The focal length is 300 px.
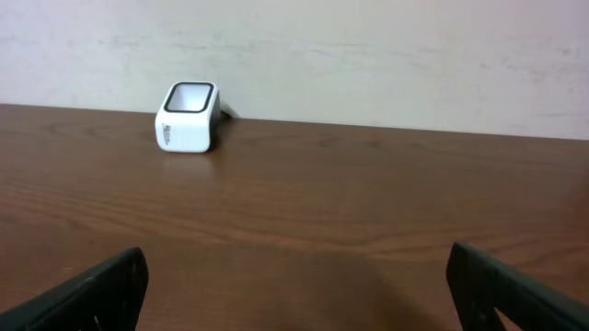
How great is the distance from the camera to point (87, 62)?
0.587 metres

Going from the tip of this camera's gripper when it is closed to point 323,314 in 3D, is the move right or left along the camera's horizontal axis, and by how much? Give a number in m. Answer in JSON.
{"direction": "right", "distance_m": 0.028}

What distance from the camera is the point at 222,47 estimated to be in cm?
54.2

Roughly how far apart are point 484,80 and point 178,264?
1.833 feet

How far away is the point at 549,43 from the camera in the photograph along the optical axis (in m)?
0.479

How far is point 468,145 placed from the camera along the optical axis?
1.767ft

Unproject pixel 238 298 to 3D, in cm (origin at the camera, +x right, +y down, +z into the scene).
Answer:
(-4.8, 12.1, 26.9)

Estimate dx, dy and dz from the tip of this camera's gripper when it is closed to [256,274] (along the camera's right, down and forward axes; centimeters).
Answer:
(-3.5, 7.3, 19.7)

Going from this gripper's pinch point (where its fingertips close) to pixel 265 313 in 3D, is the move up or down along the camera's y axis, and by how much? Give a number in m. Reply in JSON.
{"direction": "down", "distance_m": 0.095}

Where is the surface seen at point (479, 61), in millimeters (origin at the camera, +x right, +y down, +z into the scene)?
(318, -175, 503)

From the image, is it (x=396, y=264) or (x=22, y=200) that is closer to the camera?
(x=396, y=264)

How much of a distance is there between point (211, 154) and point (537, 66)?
0.565 meters

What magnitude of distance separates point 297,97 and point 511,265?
0.414 m

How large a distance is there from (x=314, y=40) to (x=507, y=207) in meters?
0.388

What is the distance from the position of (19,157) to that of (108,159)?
138 mm

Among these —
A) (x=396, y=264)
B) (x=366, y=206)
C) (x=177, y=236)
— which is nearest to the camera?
(x=396, y=264)

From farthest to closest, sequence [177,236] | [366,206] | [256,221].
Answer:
[366,206] > [256,221] > [177,236]

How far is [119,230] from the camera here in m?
0.336

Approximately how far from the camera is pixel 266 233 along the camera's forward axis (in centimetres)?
34.1

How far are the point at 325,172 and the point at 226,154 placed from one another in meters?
0.164

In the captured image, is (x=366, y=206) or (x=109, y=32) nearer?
(x=366, y=206)

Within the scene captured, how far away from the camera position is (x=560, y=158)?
509mm

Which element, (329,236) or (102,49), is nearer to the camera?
(329,236)

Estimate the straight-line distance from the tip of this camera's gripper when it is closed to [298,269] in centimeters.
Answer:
21.5

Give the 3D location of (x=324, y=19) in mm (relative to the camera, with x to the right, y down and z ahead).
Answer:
(55, -243, 499)

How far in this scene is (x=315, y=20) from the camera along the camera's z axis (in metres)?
0.501

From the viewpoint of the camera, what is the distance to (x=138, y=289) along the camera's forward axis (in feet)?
0.297
